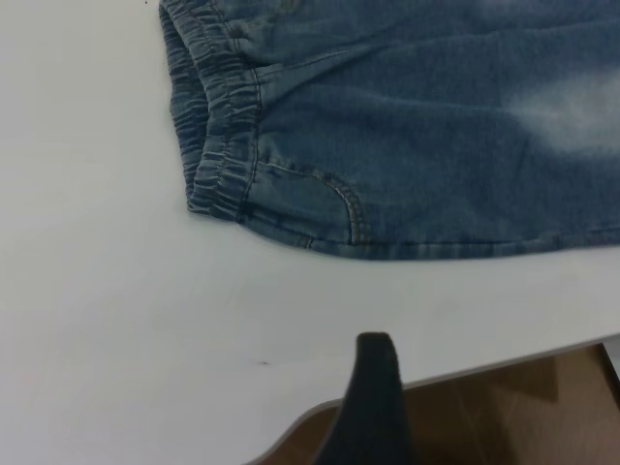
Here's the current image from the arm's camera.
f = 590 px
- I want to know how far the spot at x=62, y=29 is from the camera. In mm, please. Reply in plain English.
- The estimated depth of the spot at x=62, y=29 from the camera is 473 millimeters.
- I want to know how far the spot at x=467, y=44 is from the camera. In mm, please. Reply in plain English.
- The estimated depth of the spot at x=467, y=44 from the camera is 451 millimeters.
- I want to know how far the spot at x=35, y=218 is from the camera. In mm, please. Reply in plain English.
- The estimated depth of the spot at x=35, y=218 from the camera is 410 millimeters.
